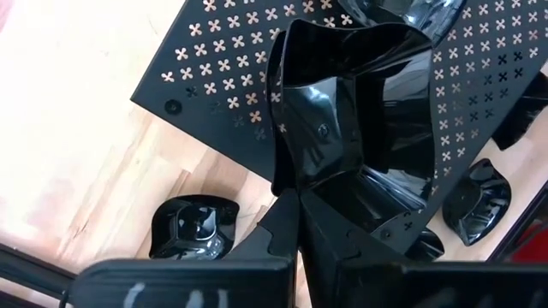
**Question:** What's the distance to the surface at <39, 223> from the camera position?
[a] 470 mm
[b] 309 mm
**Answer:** b

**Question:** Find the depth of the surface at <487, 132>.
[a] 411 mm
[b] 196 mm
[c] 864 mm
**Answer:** b

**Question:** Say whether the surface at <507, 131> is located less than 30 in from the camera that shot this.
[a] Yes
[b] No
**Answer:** a

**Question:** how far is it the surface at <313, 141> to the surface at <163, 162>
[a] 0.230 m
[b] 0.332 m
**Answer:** a

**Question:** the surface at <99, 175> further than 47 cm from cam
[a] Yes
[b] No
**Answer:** b

